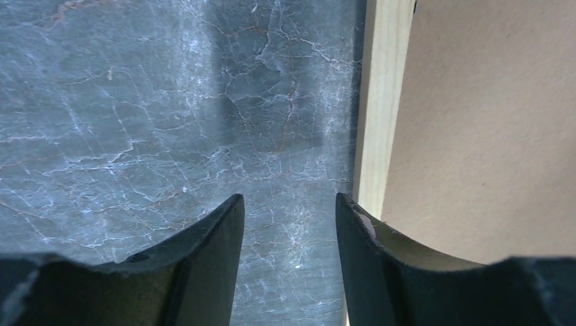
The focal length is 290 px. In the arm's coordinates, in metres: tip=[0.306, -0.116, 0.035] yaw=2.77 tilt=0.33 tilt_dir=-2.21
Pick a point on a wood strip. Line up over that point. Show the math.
Wood strip: pixel (388, 13)
Going straight down, the gripper lands at: (284, 170)
Error right in the image ≈ 0.046 m
Error up in the image ≈ 0.083 m
Image right, in the arm's axes = (cos(yaw), sin(yaw)) = (cos(2.77), sin(2.77)) = (-0.932, 0.363)
Image up, in the arm's axes = (-sin(yaw), cos(yaw)) = (-0.363, -0.932)
Move = error right × image right + error up × image up = 0.046 × (-0.932, 0.363) + 0.083 × (-0.363, -0.932) = (-0.073, -0.061) m
New position = tip + move = (0.306, -0.116) + (-0.073, -0.061) = (0.233, -0.177) m
Length of the move = √((-0.073)² + (-0.061)²) = 0.095 m
Lined up already (within 0.02 m)? 0.095 ≥ 0.02, so no
